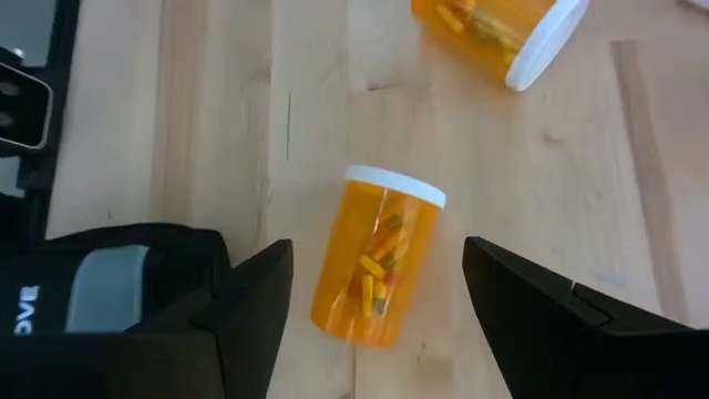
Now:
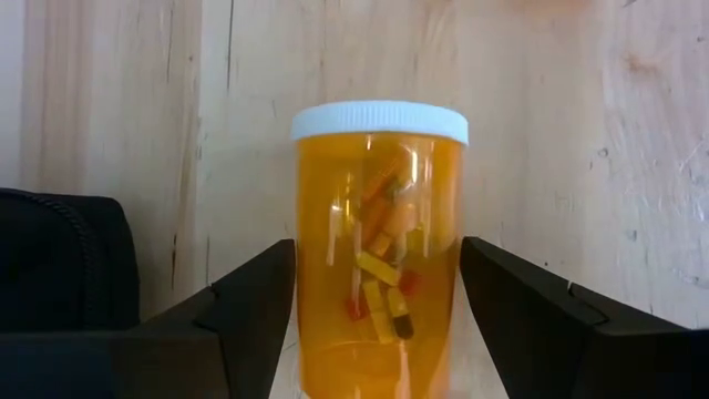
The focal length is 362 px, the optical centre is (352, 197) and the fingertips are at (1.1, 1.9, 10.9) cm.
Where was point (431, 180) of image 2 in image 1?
[416, 223]
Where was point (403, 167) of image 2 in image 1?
[401, 212]
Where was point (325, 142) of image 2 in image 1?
[361, 185]
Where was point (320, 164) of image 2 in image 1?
[357, 196]
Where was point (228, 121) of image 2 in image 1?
[287, 178]
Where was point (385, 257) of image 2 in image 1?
[380, 261]
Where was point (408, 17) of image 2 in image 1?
[403, 112]
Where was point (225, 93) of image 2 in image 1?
[285, 161]
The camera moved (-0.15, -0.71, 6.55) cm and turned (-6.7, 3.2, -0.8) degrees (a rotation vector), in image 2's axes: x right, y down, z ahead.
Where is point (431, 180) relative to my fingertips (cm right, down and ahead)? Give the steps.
Match in image 1: (416, 223)
Lens distortion: small
Without the rotation = (416, 223) rotated by (6.7, -3.2, 0.8) degrees = (395, 181)
Shift in x = 395 - 431 = -36 px
Pixels from centre = 395 - 352 = 43 px
Depth = (focal length × move right - pixels from centre × move ahead) / shift = (362 × (-0.15) - 43 × 6.55) / (-36) = (-54.3 - 281.65) / (-36) = -335.95 / (-36) = 9.3 cm
Right of the camera = (x - centre x) × depth / focal length = (431 - 352) × 9.3 / 362 = 2.0 cm
Down from the camera = (y - centre y) × depth / focal length = (180 - 197) × 9.3 / 362 = -0.4 cm
Offset = (right, down, depth) - fingertips = (2.0, -0.4, 9.3) - (1.1, 1.9, 10.9) = (0.9, -2.3, -1.6) cm
Between the fingers? no
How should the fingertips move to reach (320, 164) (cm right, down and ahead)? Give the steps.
Match in image 1: (357, 196)
Lens distortion: small, but the point shifts too little to triangulate reliably
Depth ≈ 9.3 cm
Right of the camera = (x - centre x) × depth / focal length = (320 - 352) × 9.3 / 362 = -0.8 cm
Down from the camera = (y - centre y) × depth / focal length = (164 - 197) × 9.3 / 362 = -0.8 cm
Offset = (right, down, depth) - fingertips = (-0.8, -0.8, 9.3) - (1.1, 1.9, 10.9) = (-1.9, -2.7, -1.6) cm
Between the fingers? no
